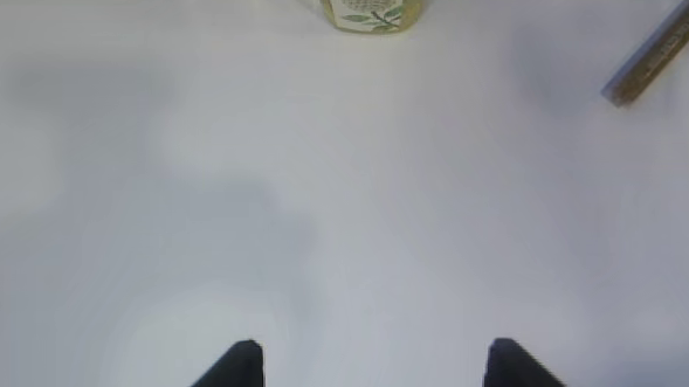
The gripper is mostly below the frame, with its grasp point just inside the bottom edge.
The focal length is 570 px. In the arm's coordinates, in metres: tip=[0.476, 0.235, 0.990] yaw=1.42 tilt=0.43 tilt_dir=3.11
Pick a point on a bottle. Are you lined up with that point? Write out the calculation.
Bottle: pixel (376, 0)
Going straight down, the gripper lands at: (387, 301)
Error right in the picture ≈ -0.005 m
Error up in the picture ≈ 0.160 m
Picture right, in the arm's axes = (cos(yaw), sin(yaw)) = (cos(1.42), sin(1.42)) = (0.150, 0.989)
Picture up, in the arm's axes = (-sin(yaw), cos(yaw)) = (-0.989, 0.150)
Move = error right × picture right + error up × picture up = -0.005 × (0.150, 0.989) + 0.160 × (-0.989, 0.150) = (-0.159, 0.019) m
Goal = tip + move = (0.476, 0.235) + (-0.159, 0.019) = (0.317, 0.254) m
Distance to move = √((-0.159)² + 0.019²) = 0.160 m
Lined up (within 0.02 m)? 0.160 ≥ 0.02, so no
